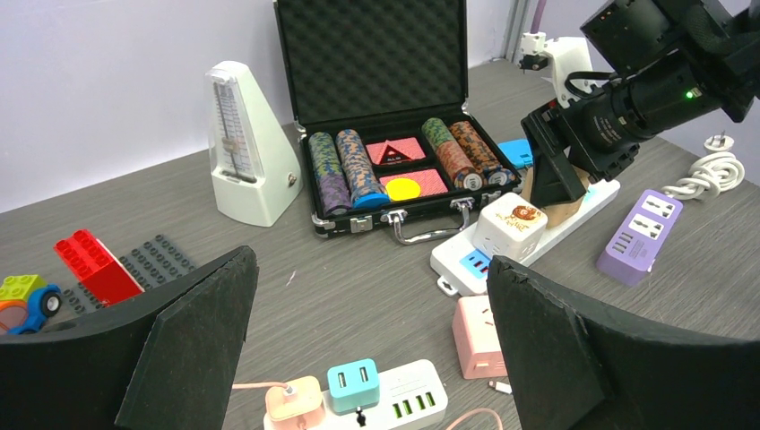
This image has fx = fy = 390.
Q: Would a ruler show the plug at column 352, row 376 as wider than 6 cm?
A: no
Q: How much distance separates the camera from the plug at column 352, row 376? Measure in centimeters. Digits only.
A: 31.1
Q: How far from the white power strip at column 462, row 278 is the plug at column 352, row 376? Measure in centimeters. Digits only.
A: 17.9
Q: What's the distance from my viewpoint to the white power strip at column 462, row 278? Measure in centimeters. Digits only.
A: 43.5
